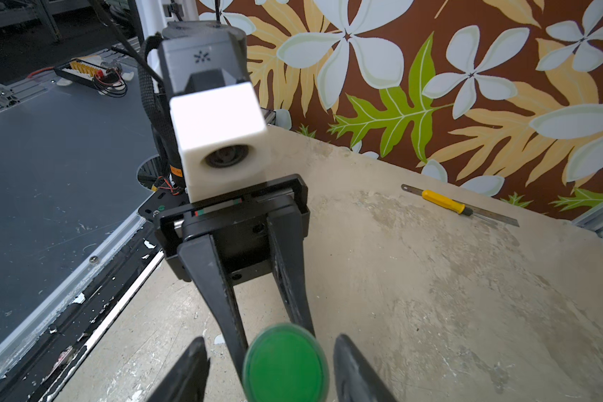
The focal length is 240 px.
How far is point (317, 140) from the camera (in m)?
0.567
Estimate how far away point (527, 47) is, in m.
0.379
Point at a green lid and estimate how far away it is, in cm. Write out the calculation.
Position in the image: (285, 374)
Edges: (242, 374), (328, 374)
Span in pixels = 328 − 242 = 86 px
Actual span ≈ 3.2 cm
Depth = focal length × actual span / span in pixels = 240 × 3.2 / 86 = 8.9 cm
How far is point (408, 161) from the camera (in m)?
0.576
